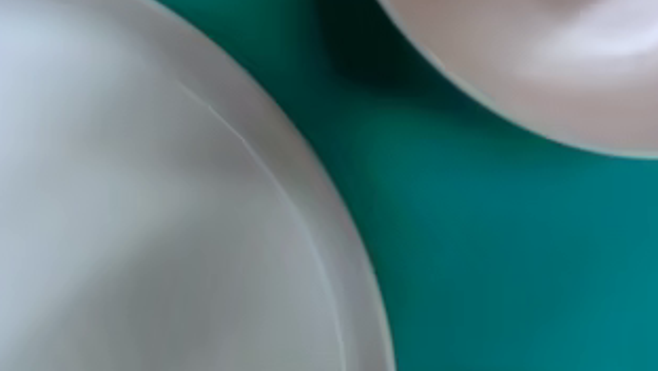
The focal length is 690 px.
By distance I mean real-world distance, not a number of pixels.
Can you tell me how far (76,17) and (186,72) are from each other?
25 mm

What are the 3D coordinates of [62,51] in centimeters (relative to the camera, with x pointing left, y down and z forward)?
(5.7, -2.8, 15.4)

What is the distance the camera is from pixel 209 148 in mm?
159

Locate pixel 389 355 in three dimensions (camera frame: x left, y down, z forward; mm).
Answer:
(-14, 40, 156)

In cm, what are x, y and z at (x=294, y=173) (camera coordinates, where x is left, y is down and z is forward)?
(0.8, -0.2, 16.0)

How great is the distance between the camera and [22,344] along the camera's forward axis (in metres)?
0.166

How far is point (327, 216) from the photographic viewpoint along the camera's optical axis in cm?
15.8

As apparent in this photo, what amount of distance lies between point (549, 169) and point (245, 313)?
8.0 centimetres

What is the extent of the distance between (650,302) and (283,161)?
97 mm

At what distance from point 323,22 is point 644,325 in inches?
4.26

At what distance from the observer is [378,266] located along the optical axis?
16.6 centimetres

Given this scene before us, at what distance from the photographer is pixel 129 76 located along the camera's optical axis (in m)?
0.156

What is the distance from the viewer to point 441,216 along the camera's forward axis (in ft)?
0.539

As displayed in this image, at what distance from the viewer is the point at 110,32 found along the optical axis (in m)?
0.153

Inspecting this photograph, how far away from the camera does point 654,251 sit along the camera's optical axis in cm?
16.3

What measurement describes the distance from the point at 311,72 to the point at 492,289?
6.8 centimetres

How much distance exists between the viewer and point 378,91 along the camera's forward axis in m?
0.161

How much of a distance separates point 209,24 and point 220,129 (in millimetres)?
24
